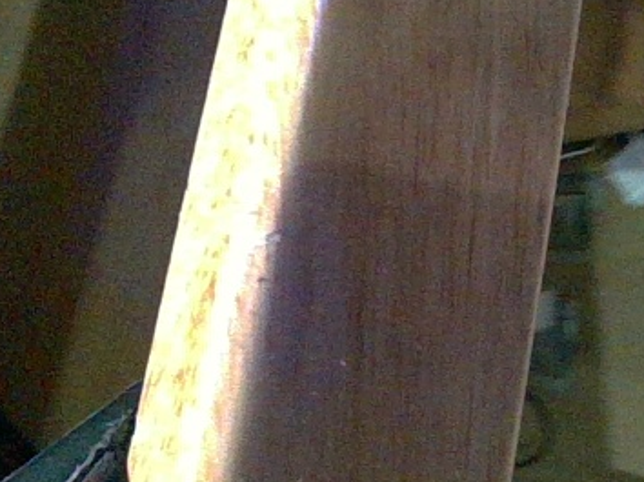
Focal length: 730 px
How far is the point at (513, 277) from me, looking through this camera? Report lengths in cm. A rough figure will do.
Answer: 9 centimeters
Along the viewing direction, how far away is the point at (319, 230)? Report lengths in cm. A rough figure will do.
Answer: 8 centimeters
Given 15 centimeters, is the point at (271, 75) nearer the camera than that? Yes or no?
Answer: yes
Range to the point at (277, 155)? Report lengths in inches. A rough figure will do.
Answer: 3 inches
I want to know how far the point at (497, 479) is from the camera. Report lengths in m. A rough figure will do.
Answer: 0.09 meters
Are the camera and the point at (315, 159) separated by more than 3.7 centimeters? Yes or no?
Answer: yes
